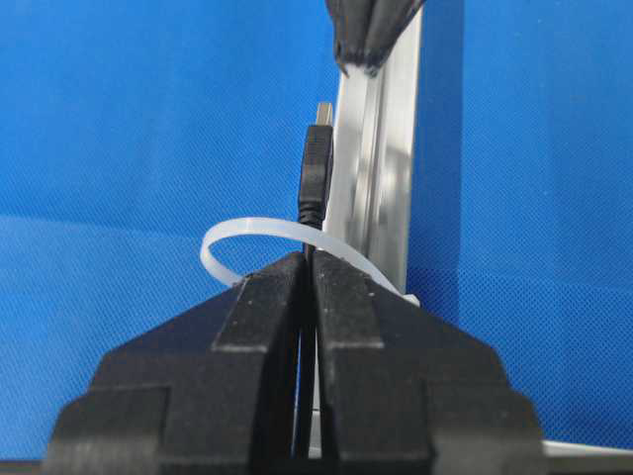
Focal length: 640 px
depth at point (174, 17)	29.9 cm
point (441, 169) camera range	26.1 cm
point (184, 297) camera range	23.4 cm
